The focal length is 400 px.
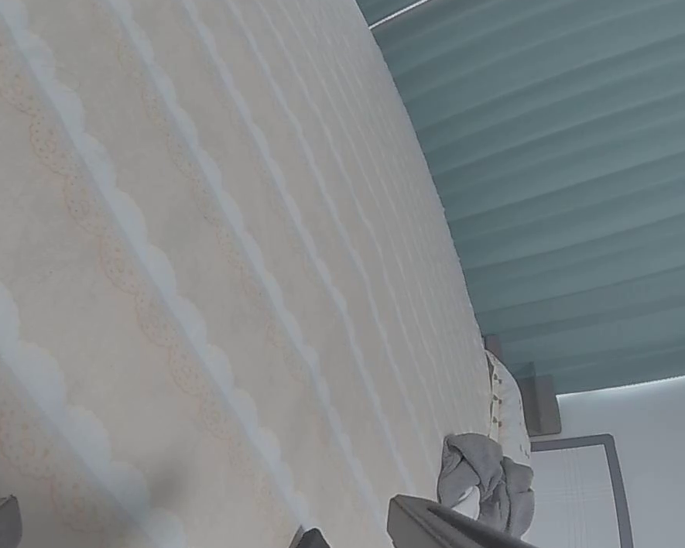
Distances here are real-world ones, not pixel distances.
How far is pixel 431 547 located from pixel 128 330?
0.131 metres

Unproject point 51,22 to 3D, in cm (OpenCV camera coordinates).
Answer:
(-12.4, -12.5, 13.9)

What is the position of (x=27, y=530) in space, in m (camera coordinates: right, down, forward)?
(-0.093, 0.082, 0.083)

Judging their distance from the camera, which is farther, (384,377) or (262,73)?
(384,377)

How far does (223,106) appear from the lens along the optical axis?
0.255 meters

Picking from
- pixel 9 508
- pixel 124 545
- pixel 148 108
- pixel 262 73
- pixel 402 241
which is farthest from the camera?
pixel 402 241

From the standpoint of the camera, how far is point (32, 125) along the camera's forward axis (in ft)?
0.398

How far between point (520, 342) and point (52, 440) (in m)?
1.938

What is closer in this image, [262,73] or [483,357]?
[262,73]

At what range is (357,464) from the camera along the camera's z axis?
31.6cm

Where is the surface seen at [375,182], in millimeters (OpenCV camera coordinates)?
(48, -126, 571)

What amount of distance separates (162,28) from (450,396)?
70.0cm

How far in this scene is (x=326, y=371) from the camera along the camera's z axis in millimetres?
295

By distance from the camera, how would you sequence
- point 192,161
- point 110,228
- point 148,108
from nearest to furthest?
point 110,228, point 148,108, point 192,161

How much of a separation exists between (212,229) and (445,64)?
1460mm

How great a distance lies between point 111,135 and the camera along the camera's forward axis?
0.521ft

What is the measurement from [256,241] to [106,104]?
0.397ft

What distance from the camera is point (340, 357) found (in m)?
0.323

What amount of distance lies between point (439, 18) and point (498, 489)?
1411 millimetres

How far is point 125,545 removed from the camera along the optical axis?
114 mm

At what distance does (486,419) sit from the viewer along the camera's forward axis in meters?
1.192

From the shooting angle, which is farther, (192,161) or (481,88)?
(481,88)

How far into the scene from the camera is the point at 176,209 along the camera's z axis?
0.189m
